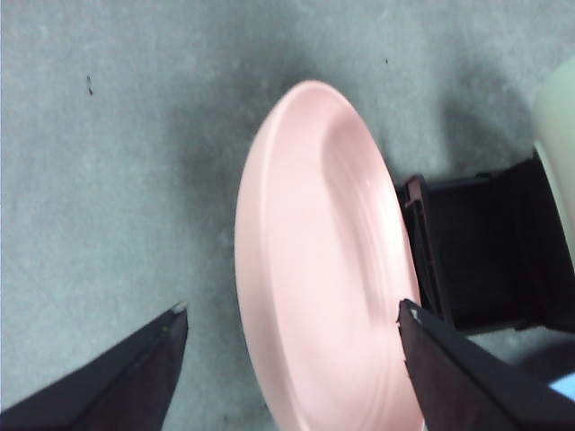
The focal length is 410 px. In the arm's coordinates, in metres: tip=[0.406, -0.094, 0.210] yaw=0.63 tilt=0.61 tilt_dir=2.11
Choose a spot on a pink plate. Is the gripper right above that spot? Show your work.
Pink plate: at (324, 264)
Spot straight below the gripper: (288, 316)
Error right in the picture ≈ 0.023 m
Error up in the picture ≈ 0.029 m
Picture right, in the arm's axes = (cos(yaw), sin(yaw)) = (cos(0.63), sin(0.63)) = (0.808, 0.589)
Picture up, in the arm's axes = (-sin(yaw), cos(yaw)) = (-0.589, 0.808)
Move = error right * picture right + error up * picture up = 0.023 * (0.808, 0.589) + 0.029 * (-0.589, 0.808) = (0.002, 0.037) m
New position = tip + move = (0.406, -0.094) + (0.002, 0.037) = (0.408, -0.057) m
Distance to move = sqrt(0.002^2 + 0.037^2) = 0.037 m
Lined up (within 0.02 m)? 0.037 >= 0.02, so no
